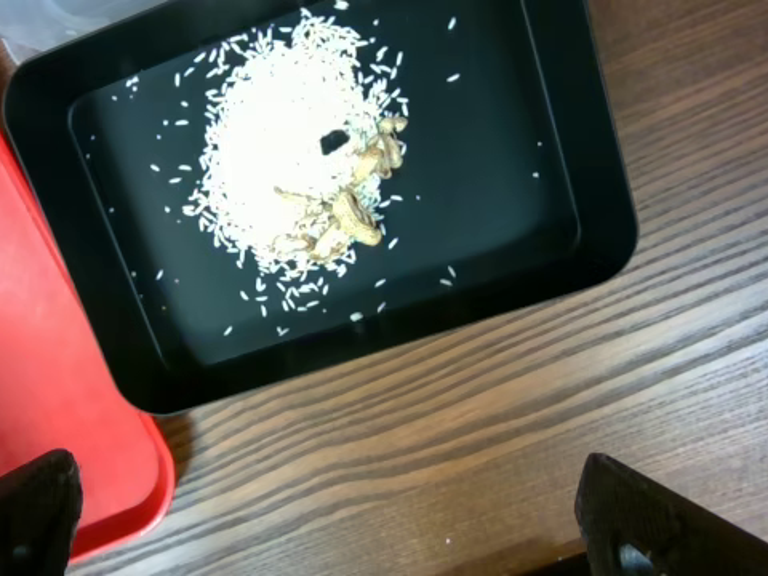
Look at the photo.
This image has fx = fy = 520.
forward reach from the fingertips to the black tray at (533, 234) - 195 mm
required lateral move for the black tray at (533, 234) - right
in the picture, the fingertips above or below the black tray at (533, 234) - below
